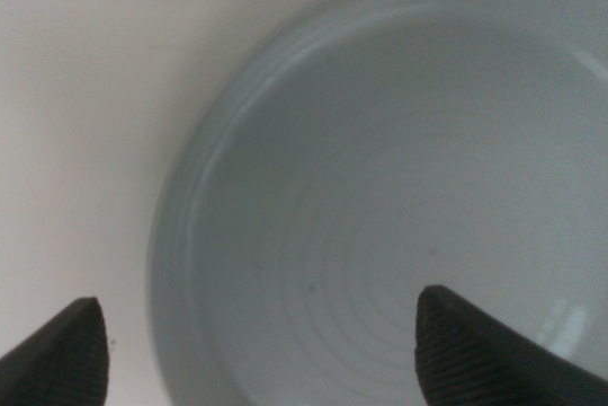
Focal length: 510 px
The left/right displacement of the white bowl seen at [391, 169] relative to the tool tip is 4.2 centimetres to the right.
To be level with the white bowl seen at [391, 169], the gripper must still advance 5.9 centimetres.
